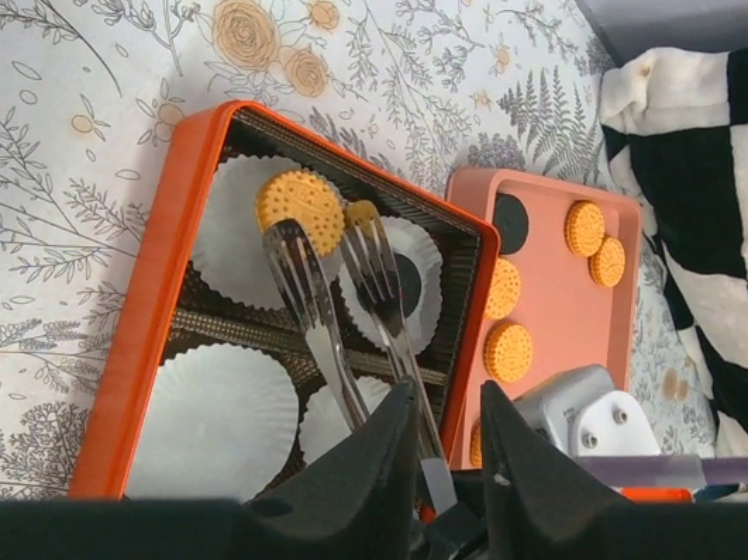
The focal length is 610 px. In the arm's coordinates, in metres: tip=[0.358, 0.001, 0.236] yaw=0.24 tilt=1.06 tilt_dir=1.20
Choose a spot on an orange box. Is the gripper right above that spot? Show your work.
Orange box: pixel (181, 317)
Going straight down, the gripper lands at: (177, 328)
Error right in the image ≈ 0.011 m
Error up in the image ≈ 0.003 m
Image right, in the arm's axes = (cos(yaw), sin(yaw)) = (cos(0.24), sin(0.24)) = (0.971, 0.238)
Image up, in the arm's axes = (-sin(yaw), cos(yaw)) = (-0.238, 0.971)
Move = error right × image right + error up × image up = 0.011 × (0.971, 0.238) + 0.003 × (-0.238, 0.971) = (0.010, 0.006) m
Goal = tip + move = (0.358, 0.001) + (0.010, 0.006) = (0.368, 0.007) m
Length of the move = √(0.010² + 0.006²) = 0.012 m
Lined up (within 0.02 m)? 0.012 < 0.02, so yes
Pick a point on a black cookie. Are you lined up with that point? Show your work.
Black cookie: pixel (512, 221)
Going straight down, the gripper lands at: (177, 328)
Error right in the image ≈ 0.255 m
Error up in the image ≈ 0.061 m
Image right, in the arm's axes = (cos(yaw), sin(yaw)) = (cos(0.24), sin(0.24)) = (0.971, 0.238)
Image up, in the arm's axes = (-sin(yaw), cos(yaw)) = (-0.238, 0.971)
Move = error right × image right + error up × image up = 0.255 × (0.971, 0.238) + 0.061 × (-0.238, 0.971) = (0.233, 0.120) m
Goal = tip + move = (0.358, 0.001) + (0.233, 0.120) = (0.591, 0.121) m
Length of the move = √(0.233² + 0.120²) = 0.262 m
Lined up (within 0.02 m)? 0.262 ≥ 0.02, so no
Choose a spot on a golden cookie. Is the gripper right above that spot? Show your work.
Golden cookie: pixel (586, 221)
Going straight down, the gripper lands at: (177, 328)
Error right in the image ≈ 0.362 m
Error up in the image ≈ 0.067 m
Image right, in the arm's axes = (cos(yaw), sin(yaw)) = (cos(0.24), sin(0.24)) = (0.971, 0.238)
Image up, in the arm's axes = (-sin(yaw), cos(yaw)) = (-0.238, 0.971)
Move = error right × image right + error up × image up = 0.362 × (0.971, 0.238) + 0.067 × (-0.238, 0.971) = (0.336, 0.151) m
Goal = tip + move = (0.358, 0.001) + (0.336, 0.151) = (0.694, 0.152) m
Length of the move = √(0.336² + 0.151²) = 0.368 m
Lined up (within 0.02 m)? 0.368 ≥ 0.02, so no
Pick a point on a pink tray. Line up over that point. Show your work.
Pink tray: pixel (574, 313)
Going straight down, the gripper lands at: (177, 328)
Error right in the image ≈ 0.365 m
Error up in the image ≈ -0.016 m (as if seen from straight overhead; perspective puts the point's pixel above the landing spot)
Image right, in the arm's axes = (cos(yaw), sin(yaw)) = (cos(0.24), sin(0.24)) = (0.971, 0.238)
Image up, in the arm's axes = (-sin(yaw), cos(yaw)) = (-0.238, 0.971)
Move = error right × image right + error up × image up = 0.365 × (0.971, 0.238) + (-0.016) × (-0.238, 0.971) = (0.358, 0.071) m
Goal = tip + move = (0.358, 0.001) + (0.358, 0.071) = (0.716, 0.072) m
Length of the move = √(0.358² + 0.071²) = 0.365 m
Lined up already (within 0.02 m)? 0.365 ≥ 0.02, so no
